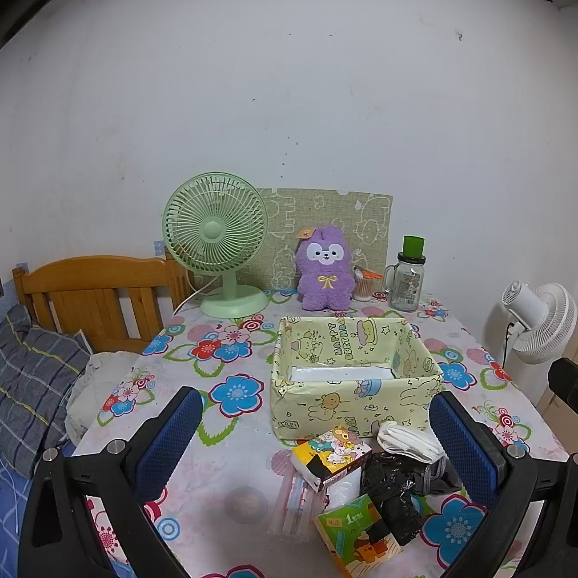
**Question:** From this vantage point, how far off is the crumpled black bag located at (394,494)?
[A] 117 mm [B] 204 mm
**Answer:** [B]

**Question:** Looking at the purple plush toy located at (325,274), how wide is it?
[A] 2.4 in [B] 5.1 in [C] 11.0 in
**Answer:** [B]

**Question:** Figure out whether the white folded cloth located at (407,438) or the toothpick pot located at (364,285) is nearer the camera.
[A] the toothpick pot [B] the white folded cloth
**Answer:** [B]

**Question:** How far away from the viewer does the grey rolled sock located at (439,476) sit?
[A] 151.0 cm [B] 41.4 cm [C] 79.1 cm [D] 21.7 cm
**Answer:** [D]

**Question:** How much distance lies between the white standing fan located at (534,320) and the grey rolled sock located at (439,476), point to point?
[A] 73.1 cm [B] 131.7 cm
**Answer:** [A]

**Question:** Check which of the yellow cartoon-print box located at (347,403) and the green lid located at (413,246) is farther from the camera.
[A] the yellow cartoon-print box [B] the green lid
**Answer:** [B]

